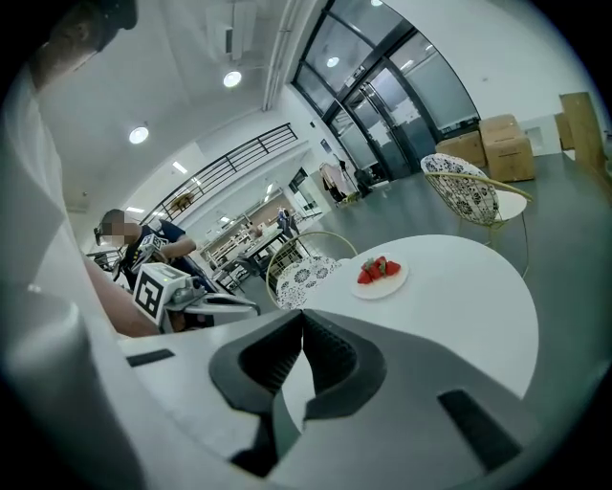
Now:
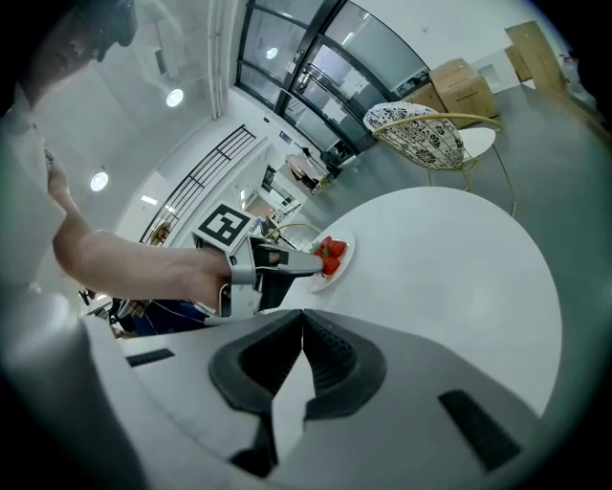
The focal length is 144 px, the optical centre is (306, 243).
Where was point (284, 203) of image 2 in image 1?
[306, 207]
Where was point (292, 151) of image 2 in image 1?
[328, 161]
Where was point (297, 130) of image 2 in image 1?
[339, 142]
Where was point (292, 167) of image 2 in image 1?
[324, 175]
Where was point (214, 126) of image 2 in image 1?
[261, 117]
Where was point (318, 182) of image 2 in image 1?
[346, 197]
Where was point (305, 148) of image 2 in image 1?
[342, 162]
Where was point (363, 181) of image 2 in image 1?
[390, 208]
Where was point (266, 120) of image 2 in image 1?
[312, 124]
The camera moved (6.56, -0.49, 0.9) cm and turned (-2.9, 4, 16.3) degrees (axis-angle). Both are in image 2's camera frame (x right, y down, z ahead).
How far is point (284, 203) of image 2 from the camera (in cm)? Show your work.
Match in image 1: (306, 207)
Lens distortion: small
Without the rotation = (306, 207) rotated by (2.9, -4, -16.3) degrees = (285, 202)
Parallax in x = 285 - 284 = 1 px, too small to triangulate
Depth ≈ 517.3 cm
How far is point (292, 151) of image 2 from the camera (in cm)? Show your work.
Match in image 1: (328, 161)
Lens distortion: too large to triangulate
Depth ≈ 417.7 cm
